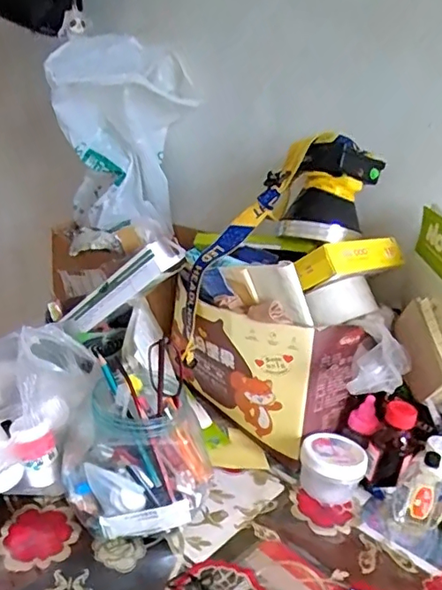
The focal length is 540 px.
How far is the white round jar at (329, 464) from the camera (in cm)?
59.0
